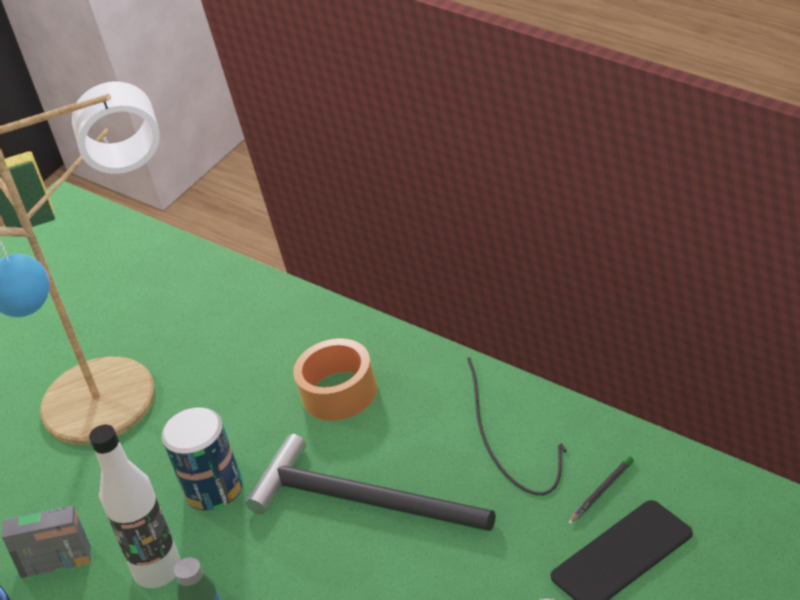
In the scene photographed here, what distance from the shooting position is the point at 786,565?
102.12 inches

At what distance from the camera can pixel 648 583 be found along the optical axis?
2.615m

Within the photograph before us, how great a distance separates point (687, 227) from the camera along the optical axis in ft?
10.199

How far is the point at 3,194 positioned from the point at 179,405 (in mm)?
354

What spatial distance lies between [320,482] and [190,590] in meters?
0.257

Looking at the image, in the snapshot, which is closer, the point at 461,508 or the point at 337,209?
the point at 461,508

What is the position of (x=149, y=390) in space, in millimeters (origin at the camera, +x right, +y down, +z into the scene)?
(-320, 116, 2999)

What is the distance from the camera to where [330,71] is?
3.422 m

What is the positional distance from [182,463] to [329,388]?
21.6 centimetres

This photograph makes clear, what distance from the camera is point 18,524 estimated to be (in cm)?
278.0

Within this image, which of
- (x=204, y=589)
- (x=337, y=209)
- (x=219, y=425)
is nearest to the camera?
(x=204, y=589)

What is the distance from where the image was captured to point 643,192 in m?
3.122

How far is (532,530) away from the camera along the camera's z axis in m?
2.708

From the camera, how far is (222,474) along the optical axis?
2.804 metres

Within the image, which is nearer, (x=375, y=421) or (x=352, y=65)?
(x=375, y=421)

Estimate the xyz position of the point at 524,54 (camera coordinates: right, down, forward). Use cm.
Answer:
(16.4, -32.4, 309.8)

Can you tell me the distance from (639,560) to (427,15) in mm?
902
